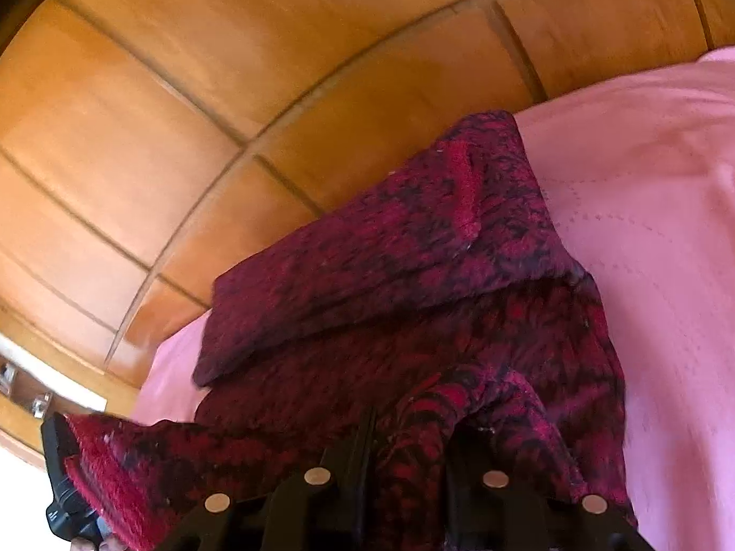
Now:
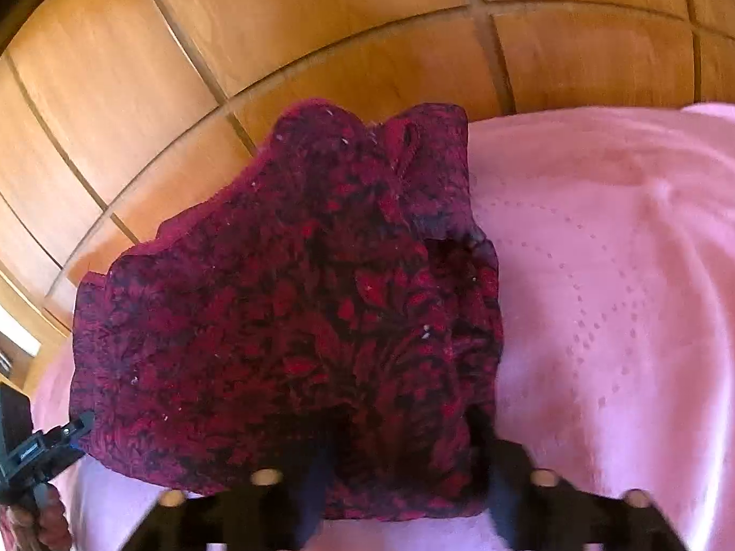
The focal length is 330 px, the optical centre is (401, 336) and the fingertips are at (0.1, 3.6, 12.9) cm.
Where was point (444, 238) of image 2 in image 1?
[542, 276]
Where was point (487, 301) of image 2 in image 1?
[602, 343]
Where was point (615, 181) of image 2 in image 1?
[679, 171]
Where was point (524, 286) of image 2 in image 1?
[625, 314]
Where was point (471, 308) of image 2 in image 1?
[590, 356]
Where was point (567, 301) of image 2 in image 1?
[667, 323]
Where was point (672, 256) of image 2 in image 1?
out of view
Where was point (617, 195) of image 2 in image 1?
[685, 189]
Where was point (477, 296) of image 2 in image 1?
[592, 341]
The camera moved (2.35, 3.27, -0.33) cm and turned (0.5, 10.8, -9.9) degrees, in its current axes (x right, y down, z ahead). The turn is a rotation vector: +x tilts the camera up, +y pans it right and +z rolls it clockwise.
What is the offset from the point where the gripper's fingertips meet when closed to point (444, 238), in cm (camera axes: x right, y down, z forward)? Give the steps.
Match in image 1: (542, 276)
Lens distortion: small
Without the rotation = (542, 276) rotated by (-0.5, -10.8, 9.9) degrees = (481, 301)
Parallax in y = 301 - 238 = 63 px
Pixels from centre = 301 - 336 = -35 px
Depth = (focal length * move down - pixels from centre * move ahead) / parallax = (330 * 3.27 - (-35) * (-0.33)) / 63 = (1079.1 - 11.55) / 63 = 1067.55 / 63 = 16.9 cm
Right of the camera ≈ 2.3 cm
Down from the camera ≈ -5.2 cm
From the fingertips = (right, down, depth) - fingertips = (2.3, -5.2, 16.9) - (0.1, 3.6, 12.9) = (2.2, -8.8, 4.0) cm
Would closing now pinch that exact spot? no
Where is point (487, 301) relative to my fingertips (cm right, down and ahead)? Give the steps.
Match in image 1: (602, 343)
Lens distortion: significant, but it mostly cancels in the depth
Without the rotation = (602, 343) rotated by (-0.5, -10.8, 9.9) degrees = (521, 372)
Parallax in y = 372 - 301 = 71 px
Pixels from centre = 372 - 336 = 36 px
Depth = (focal length * move down - pixels from centre * move ahead) / parallax = (330 * 3.27 - 36 * (-0.33)) / 71 = (1079.1 - (-11.88)) / 71 = 1090.98 / 71 = 15.4 cm
Right of the camera = (x - centre x) * depth / focal length = (487 - 401) * 15.4 / 330 = 4.0 cm
Down from the camera = (y - centre y) * depth / focal length = (301 - 336) * 15.4 / 330 = -1.6 cm
From the fingertips = (right, down, depth) - fingertips = (4.0, -1.6, 15.4) - (0.1, 3.6, 12.9) = (3.9, -5.2, 2.5) cm
Would closing now pinch that exact spot? no
